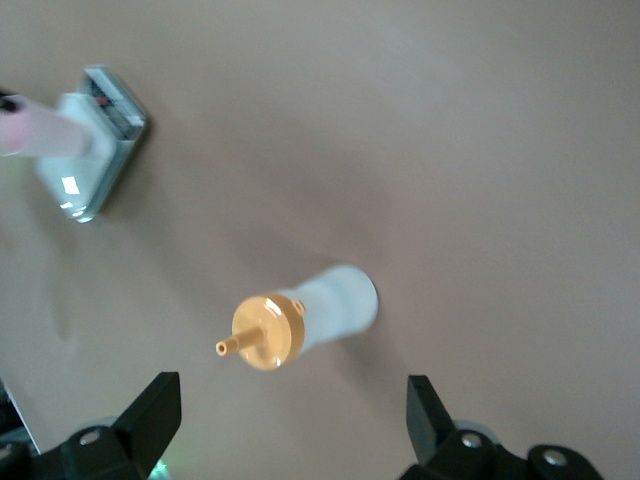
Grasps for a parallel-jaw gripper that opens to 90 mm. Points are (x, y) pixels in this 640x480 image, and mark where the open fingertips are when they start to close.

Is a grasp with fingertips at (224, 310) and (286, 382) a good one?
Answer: Yes

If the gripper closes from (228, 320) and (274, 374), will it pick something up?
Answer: Yes

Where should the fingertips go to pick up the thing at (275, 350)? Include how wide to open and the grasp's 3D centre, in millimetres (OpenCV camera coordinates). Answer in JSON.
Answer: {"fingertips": [[223, 310], [287, 378]], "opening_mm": 69, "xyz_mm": [-48, 72, 273]}

